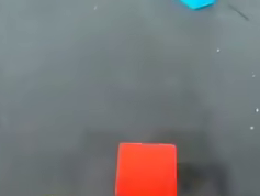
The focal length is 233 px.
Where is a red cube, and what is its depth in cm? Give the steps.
Pixel: (145, 173)
Edge pixels: (116, 175), (177, 176)
Size in the image = √((177 - 116)² + (176 - 175)²) = 61 px
Physical size ≈ 3.0 cm
Distance from the camera = focal length × physical size / size in the image = 233 × 3.0 / 61 = 11.5 cm
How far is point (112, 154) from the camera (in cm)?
14.9
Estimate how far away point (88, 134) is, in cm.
15.6
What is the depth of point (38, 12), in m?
0.226
